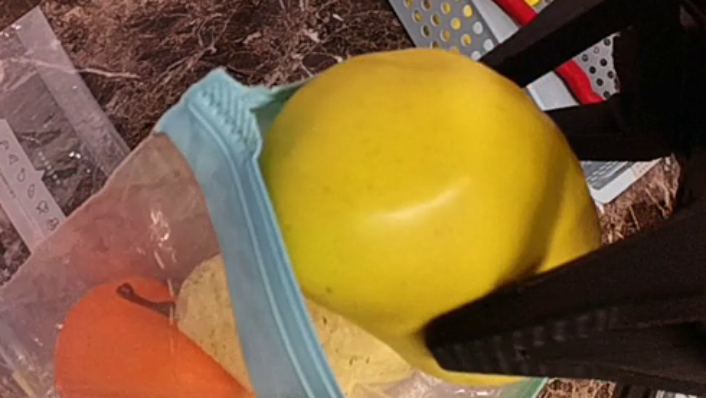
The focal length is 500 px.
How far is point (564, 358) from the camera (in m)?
0.081
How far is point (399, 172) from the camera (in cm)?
7.1
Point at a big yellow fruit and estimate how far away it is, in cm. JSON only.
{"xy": [425, 188], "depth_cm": 7.1}
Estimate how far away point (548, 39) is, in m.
0.110
